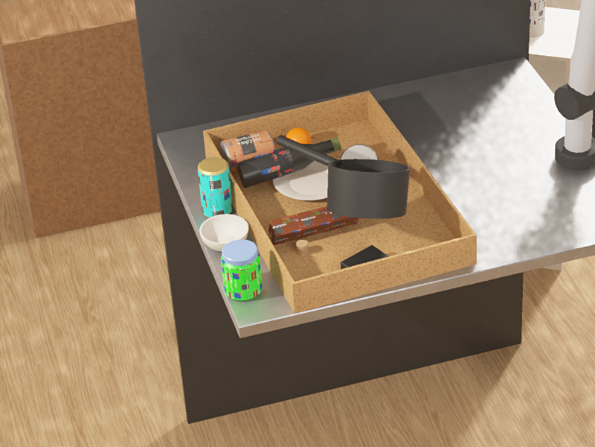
Depth comparison of the point at 49,3 and the can at 215,187: the farther is the point at 49,3.
The distance between the lens and the cylinder at 302,247 is 12.1 ft.
In this image, the depth of the jar at 241,270 is roughly 11.7 ft.
Measured from the camera, the point at 358,413 is 15.3 ft away.
The real-world distance between the point at 292,258 and the cylinder at 302,247 is approximately 0.1 ft.
The Euclidean distance from the point at 465,439 to the can at 215,187 measures 3.8 ft.
The distance between the lens and the point at 344,214 is 11.9 ft.
